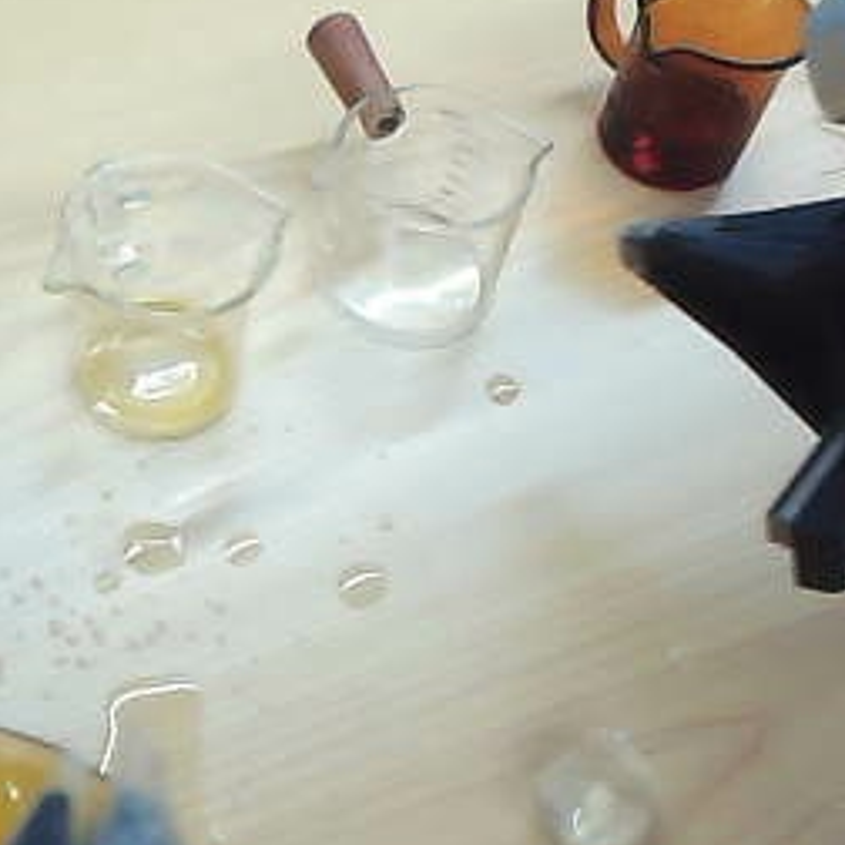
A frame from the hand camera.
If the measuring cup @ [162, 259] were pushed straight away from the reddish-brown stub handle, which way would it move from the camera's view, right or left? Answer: Left
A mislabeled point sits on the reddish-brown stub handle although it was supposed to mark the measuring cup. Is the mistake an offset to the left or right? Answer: Right
